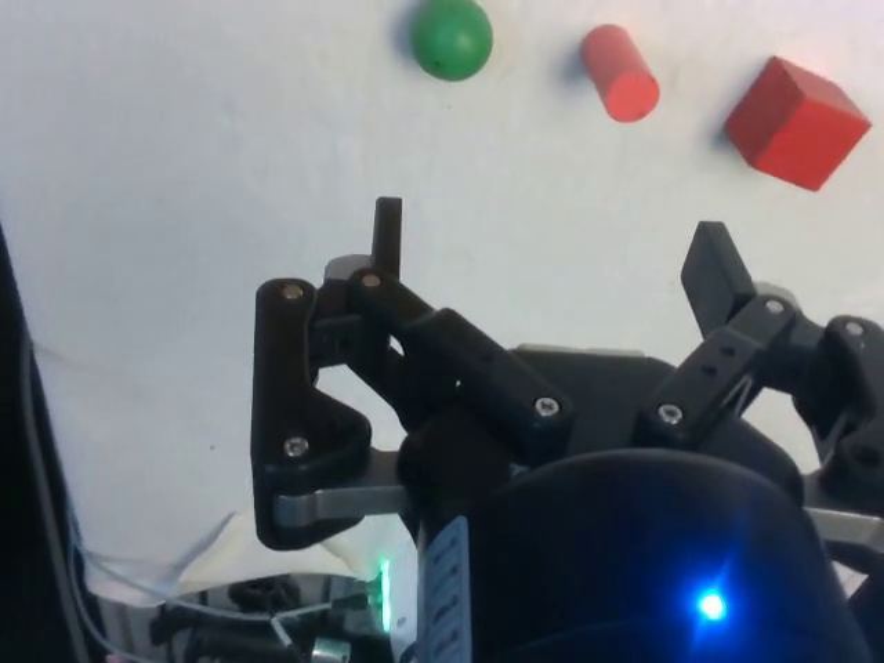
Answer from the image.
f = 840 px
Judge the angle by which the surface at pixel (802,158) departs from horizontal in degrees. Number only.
1

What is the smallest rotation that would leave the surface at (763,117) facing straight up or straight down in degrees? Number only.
88

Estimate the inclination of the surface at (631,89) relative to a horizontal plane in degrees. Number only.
6

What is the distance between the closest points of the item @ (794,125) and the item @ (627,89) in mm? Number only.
79

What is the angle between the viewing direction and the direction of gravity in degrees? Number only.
41

